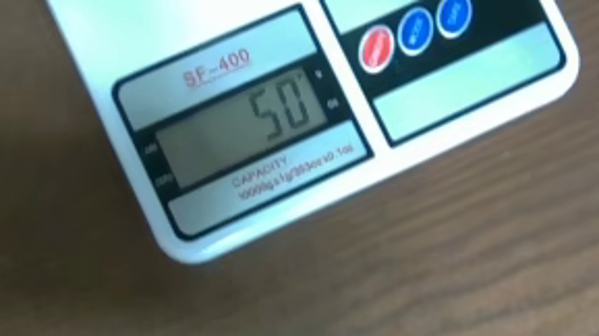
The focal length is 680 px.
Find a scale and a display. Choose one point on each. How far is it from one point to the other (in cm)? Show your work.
Scale: pixel (311, 21), depth ≈ 21.6 cm
Display: pixel (262, 117), depth ≈ 21.3 cm
Gap in the image plane ≈ 3.5 cm
Depth gap = 21.6 − 21.3 = 0.3 cm
Total distance = √(gap in the image plane² + depth gap²) = √(3.5² + 0.3²) = 3.5 cm
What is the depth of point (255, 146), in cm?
21.2
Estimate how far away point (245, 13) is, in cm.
21.6
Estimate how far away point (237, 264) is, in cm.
22.1
